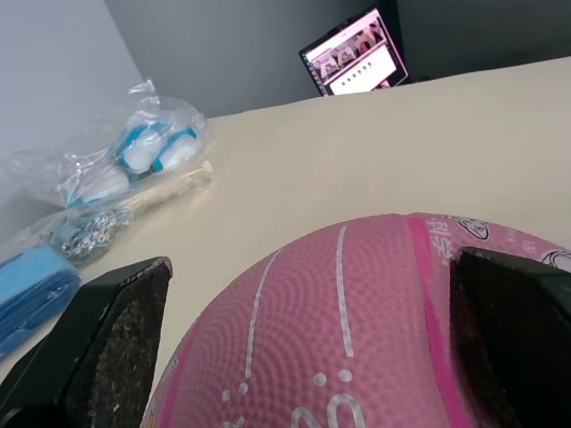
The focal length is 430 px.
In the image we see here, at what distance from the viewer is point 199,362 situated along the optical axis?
9.0 cm

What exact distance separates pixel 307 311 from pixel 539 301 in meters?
0.040

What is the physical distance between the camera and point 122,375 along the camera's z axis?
7.1cm

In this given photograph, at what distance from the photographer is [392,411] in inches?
2.66

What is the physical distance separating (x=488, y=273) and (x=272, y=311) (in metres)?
0.044

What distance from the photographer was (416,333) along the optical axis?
3.15 inches

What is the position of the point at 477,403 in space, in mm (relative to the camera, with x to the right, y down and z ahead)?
(34, 34, 75)

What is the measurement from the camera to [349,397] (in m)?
0.069

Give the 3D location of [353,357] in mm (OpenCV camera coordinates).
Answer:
(12, 25, 74)

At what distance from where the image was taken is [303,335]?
0.258 feet

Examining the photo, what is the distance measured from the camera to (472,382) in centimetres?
7.7

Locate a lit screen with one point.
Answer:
(355, 54)

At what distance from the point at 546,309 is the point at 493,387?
0.020 metres

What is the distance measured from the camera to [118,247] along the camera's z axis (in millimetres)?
453

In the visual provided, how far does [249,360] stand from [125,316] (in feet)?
0.080

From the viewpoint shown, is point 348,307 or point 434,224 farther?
point 434,224
